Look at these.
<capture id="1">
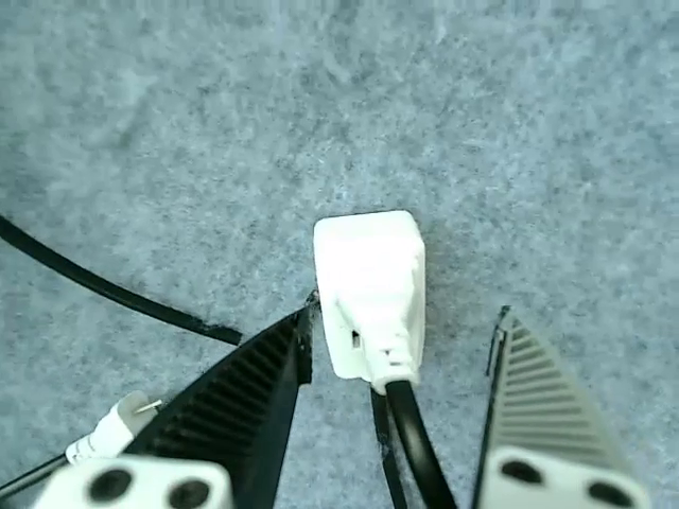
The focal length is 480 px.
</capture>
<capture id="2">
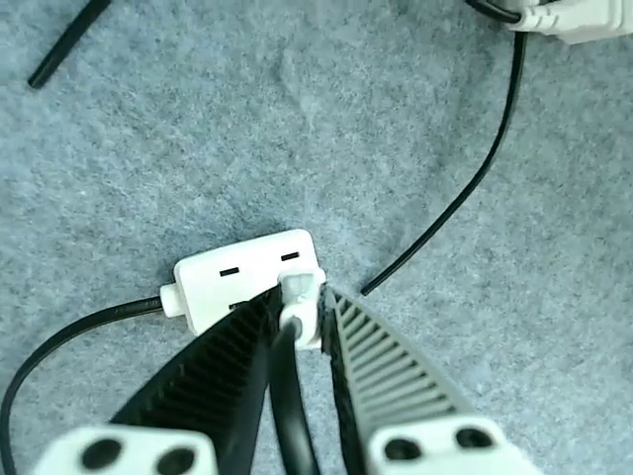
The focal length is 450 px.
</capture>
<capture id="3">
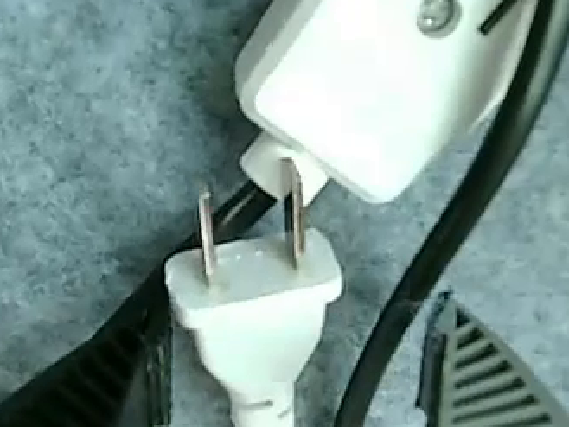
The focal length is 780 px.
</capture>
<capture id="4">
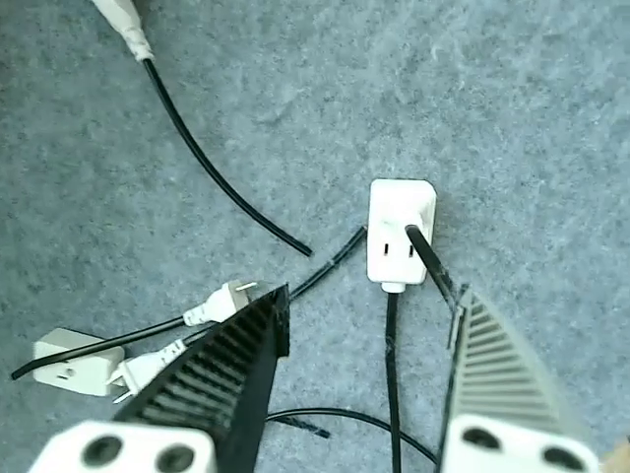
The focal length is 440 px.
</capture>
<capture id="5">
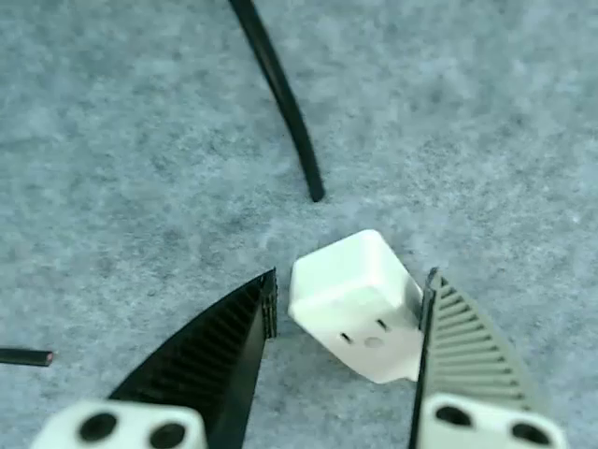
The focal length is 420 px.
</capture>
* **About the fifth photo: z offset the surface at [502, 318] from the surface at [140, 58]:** 1.4 inches.
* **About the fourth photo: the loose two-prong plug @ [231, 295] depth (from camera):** 9.5 inches.
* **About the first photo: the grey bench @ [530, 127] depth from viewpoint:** 5.2 inches.
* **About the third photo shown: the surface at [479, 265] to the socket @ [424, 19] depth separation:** 1.4 inches.
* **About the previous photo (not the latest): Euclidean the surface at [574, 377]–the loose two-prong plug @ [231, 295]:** 7.3 inches.
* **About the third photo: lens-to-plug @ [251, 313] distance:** 4.2 inches.
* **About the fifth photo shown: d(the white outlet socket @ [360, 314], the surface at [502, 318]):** 2.5 inches.
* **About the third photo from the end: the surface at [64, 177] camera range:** 4.6 inches.
